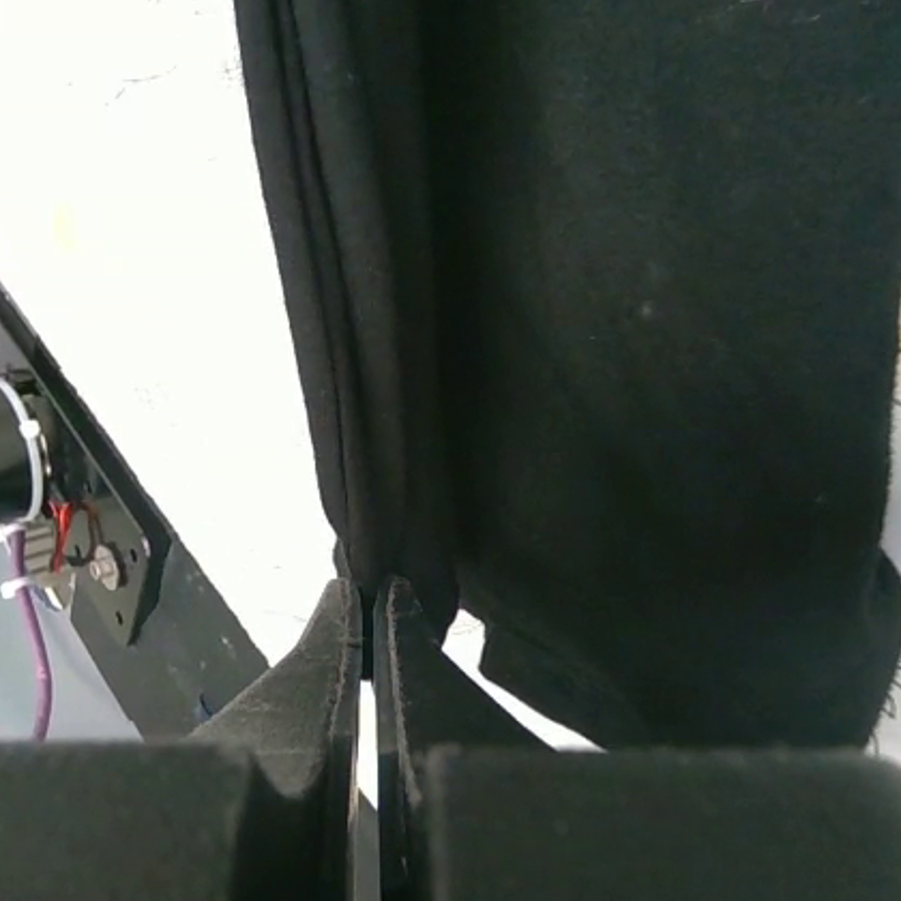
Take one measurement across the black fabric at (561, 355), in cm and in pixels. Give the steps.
True size ≈ 9.6 cm
Edges: (299, 355), (895, 355)
Size in pixels = 895 − 299 = 596 px
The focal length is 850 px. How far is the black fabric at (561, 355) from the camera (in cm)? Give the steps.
Distance = focal length × true size / size in pixels = 850 × 9.6 / 596 = 13.7 cm
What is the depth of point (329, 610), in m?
0.123
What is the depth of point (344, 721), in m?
0.085
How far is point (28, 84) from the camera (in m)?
0.317
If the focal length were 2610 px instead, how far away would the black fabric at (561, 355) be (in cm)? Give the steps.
Distance = focal length × true size / size in pixels = 2610 × 9.6 / 596 = 42.0 cm
